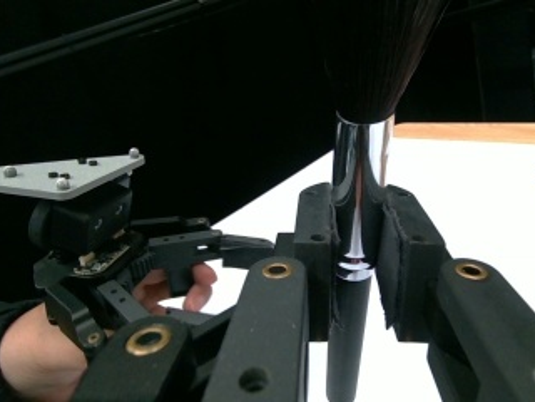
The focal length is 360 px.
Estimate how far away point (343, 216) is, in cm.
9.4
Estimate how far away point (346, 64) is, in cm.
7.0
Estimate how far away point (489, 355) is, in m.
0.052
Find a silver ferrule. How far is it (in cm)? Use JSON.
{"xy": [363, 138], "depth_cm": 8.3}
